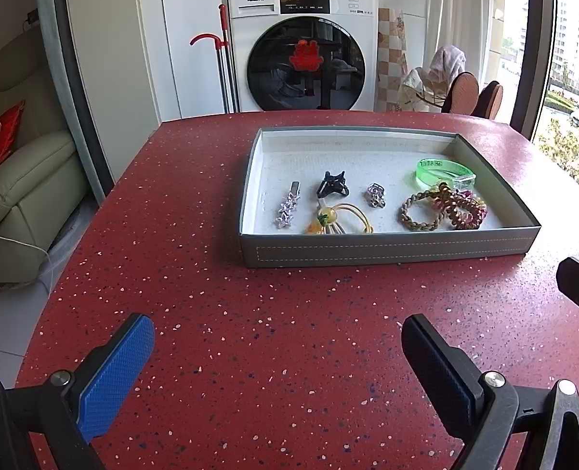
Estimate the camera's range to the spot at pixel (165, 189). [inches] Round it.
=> 13 in
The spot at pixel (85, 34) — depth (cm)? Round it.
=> 62 cm
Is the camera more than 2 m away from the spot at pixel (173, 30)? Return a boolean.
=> False
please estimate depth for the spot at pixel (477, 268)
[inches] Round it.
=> 9 in
